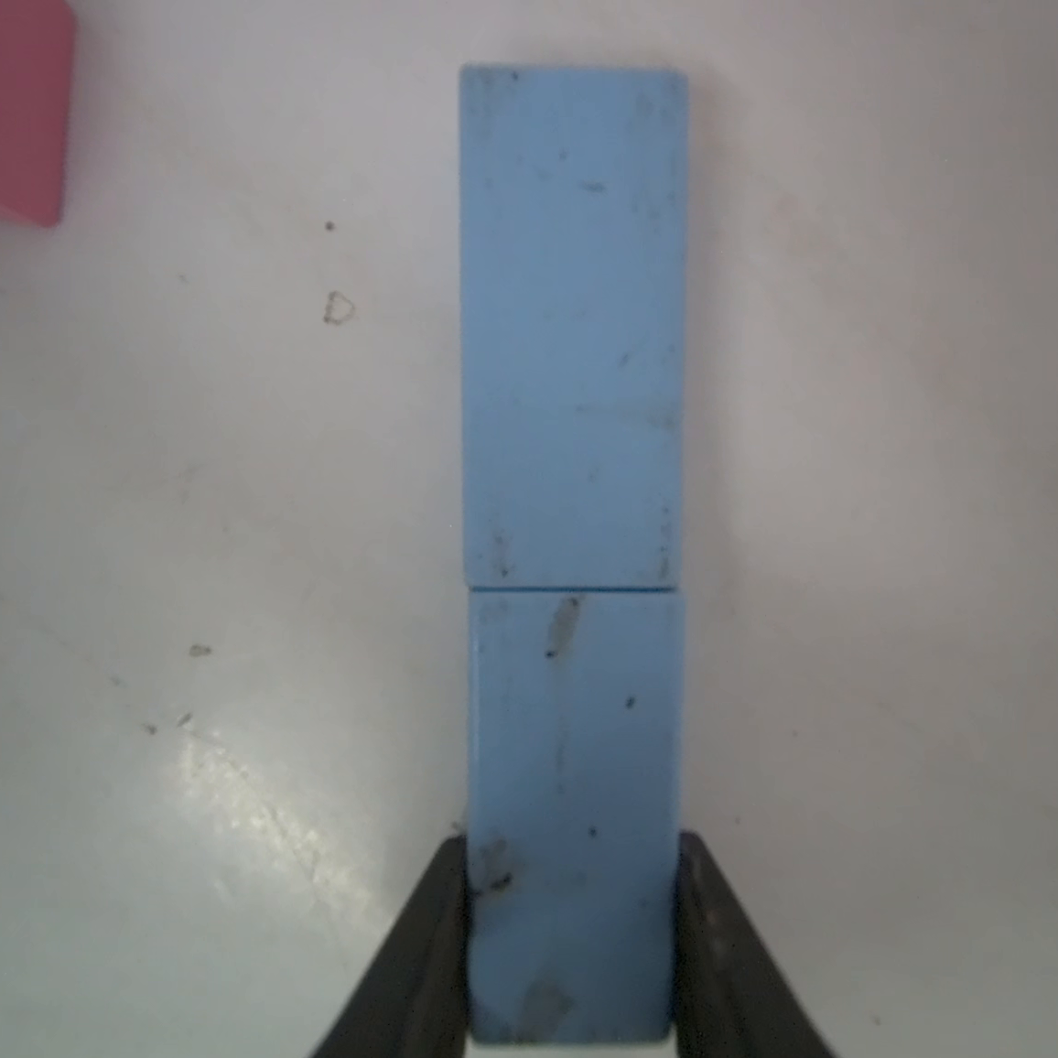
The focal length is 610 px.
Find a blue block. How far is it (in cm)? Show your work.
Position in the image: (576, 816)
Endpoints: (570, 1044), (577, 593)
Size in the image = √((577 − 570)² + (1044 − 593)²) = 451 px
True size ≈ 5.8 cm
Distance from the camera = focal length × true size / size in the image = 610 × 5.8 / 451 = 7.8 cm
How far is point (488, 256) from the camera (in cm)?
7.8
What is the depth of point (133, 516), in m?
0.090
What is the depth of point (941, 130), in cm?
9.1
